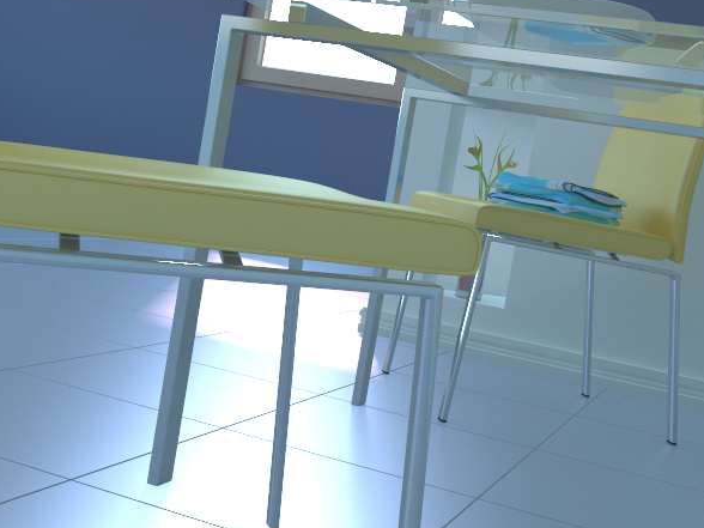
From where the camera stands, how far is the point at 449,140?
2.62 m

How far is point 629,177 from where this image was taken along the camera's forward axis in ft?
6.91

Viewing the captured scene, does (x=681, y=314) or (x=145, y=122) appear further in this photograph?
(x=145, y=122)

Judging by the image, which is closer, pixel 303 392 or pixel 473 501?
pixel 473 501

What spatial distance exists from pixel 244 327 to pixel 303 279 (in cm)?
172

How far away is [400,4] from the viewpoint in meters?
1.09

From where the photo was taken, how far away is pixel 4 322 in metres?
2.06

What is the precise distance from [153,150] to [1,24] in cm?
121

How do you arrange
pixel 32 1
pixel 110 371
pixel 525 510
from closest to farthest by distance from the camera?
pixel 525 510 < pixel 110 371 < pixel 32 1

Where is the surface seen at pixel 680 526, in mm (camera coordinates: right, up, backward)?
(444, -354, -1442)

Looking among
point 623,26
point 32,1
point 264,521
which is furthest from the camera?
point 32,1

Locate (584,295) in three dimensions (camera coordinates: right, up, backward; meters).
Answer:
(0.54, -0.07, -2.47)

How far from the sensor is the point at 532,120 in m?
2.87

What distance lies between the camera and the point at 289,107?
5180mm

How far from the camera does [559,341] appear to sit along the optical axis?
2501 mm

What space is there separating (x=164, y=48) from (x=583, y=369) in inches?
147

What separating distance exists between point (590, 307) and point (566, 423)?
342 mm

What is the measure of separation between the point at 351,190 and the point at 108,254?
4.36 m

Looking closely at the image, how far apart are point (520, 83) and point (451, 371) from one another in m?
0.51

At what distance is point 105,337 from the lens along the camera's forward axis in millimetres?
2082

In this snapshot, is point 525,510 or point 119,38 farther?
point 119,38

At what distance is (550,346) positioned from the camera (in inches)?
98.8

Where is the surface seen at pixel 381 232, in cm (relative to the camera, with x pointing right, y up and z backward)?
(2, 2, -76)
